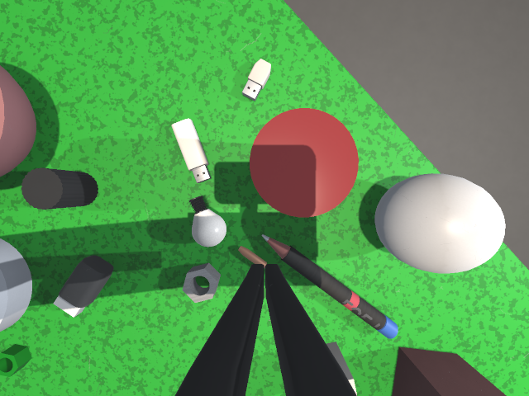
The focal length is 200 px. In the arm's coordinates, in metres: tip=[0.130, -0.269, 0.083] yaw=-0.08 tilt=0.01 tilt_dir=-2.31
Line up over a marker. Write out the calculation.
Marker: pixel (334, 288)
Where the gripper would land: (264, 251)
Gap right in the image ~ 0.056 m
Gap up in the image ~ -0.026 m
Image right, in the arm's axes = (cos(yaw), sin(yaw)) = (cos(-0.08), sin(-0.08)) = (0.997, -0.080)
Image up, in the arm's axes = (-sin(yaw), cos(yaw)) = (0.080, 0.997)
Move = gap right * image right + gap up * image up = 0.056 * (0.997, -0.080) + (-0.026) * (0.080, 0.997) = (0.054, -0.030) m
Target = tip + move = (0.130, -0.269) + (0.054, -0.030) = (0.184, -0.299) m
Distance to move = sqrt(0.054**2 + (-0.030)**2) = 0.062 m
Lined up to begin with (within 0.02 m)? 0.062 >= 0.02, so no
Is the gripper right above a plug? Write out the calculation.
Plug: pixel (251, 256)
Where the gripper would land: (264, 251)
Gap right in the image ~ -0.011 m
Gap up in the image ~ -0.002 m
Image right, in the arm's axes = (cos(yaw), sin(yaw)) = (cos(-0.08), sin(-0.08)) = (0.997, -0.080)
Image up, in the arm's axes = (-sin(yaw), cos(yaw)) = (0.080, 0.997)
Move = gap right * image right + gap up * image up = -0.011 * (0.997, -0.080) + (-0.002) * (0.080, 0.997) = (-0.011, -0.001) m
Target = tip + move = (0.130, -0.269) + (-0.011, -0.001) = (0.119, -0.270) m
Distance to move = sqrt((-0.011)**2 + (-0.001)**2) = 0.011 m
Lined up (within 0.02 m)? 0.011 < 0.02, so yes
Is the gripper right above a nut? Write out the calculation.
Nut: pixel (199, 290)
Where the gripper would land: (264, 251)
Gap right in the image ~ -0.056 m
Gap up in the image ~ -0.032 m
Image right, in the arm's axes = (cos(yaw), sin(yaw)) = (cos(-0.08), sin(-0.08)) = (0.997, -0.080)
Image up, in the arm's axes = (-sin(yaw), cos(yaw)) = (0.080, 0.997)
Move = gap right * image right + gap up * image up = -0.056 * (0.997, -0.080) + (-0.032) * (0.080, 0.997) = (-0.058, -0.027) m
Target = tip + move = (0.130, -0.269) + (-0.058, -0.027) = (0.072, -0.296) m
Distance to move = sqrt((-0.058)**2 + (-0.027)**2) = 0.064 m
Lined up (within 0.02 m)? 0.064 >= 0.02, so no
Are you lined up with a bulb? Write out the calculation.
Bulb: pixel (207, 224)
Where the gripper would land: (264, 251)
Gap right in the image ~ -0.043 m
Gap up in the image ~ 0.029 m
Image right, in the arm's axes = (cos(yaw), sin(yaw)) = (cos(-0.08), sin(-0.08)) = (0.997, -0.080)
Image up, in the arm's axes = (-sin(yaw), cos(yaw)) = (0.080, 0.997)
Move = gap right * image right + gap up * image up = -0.043 * (0.997, -0.080) + 0.029 * (0.080, 0.997) = (-0.041, 0.032) m
Target = tip + move = (0.130, -0.269) + (-0.041, 0.032) = (0.089, -0.237) m
Distance to move = sqrt((-0.041)**2 + 0.032**2) = 0.052 m
Lined up (within 0.02 m)? 0.052 >= 0.02, so no
